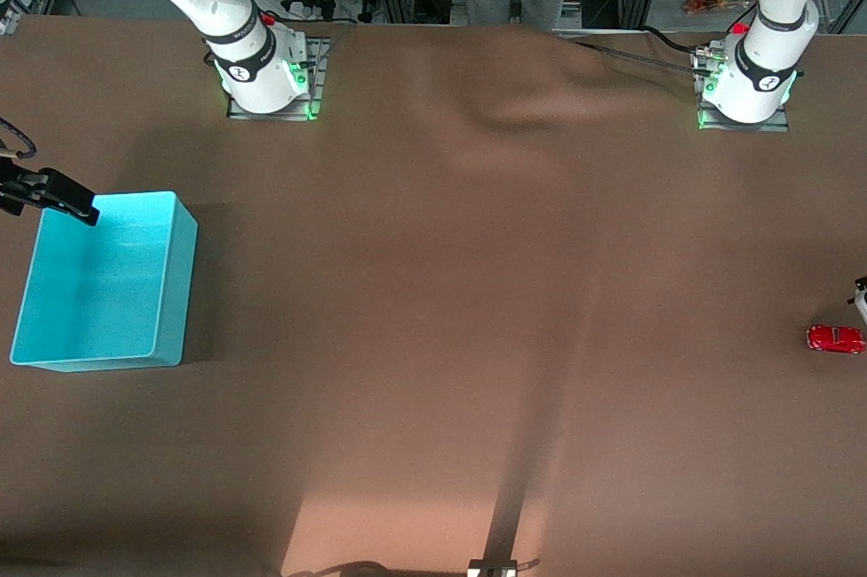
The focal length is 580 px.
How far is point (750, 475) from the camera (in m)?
1.015
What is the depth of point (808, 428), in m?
1.042
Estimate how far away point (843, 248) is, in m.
1.157
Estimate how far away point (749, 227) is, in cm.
116.8
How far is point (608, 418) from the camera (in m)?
1.046
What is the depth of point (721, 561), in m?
0.972
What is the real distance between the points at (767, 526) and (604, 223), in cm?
62.4
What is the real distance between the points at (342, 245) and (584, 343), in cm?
51.2
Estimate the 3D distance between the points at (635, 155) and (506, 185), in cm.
28.2
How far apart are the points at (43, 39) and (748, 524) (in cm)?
179.6
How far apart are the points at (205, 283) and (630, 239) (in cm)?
84.0
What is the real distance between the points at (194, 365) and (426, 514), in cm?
51.1
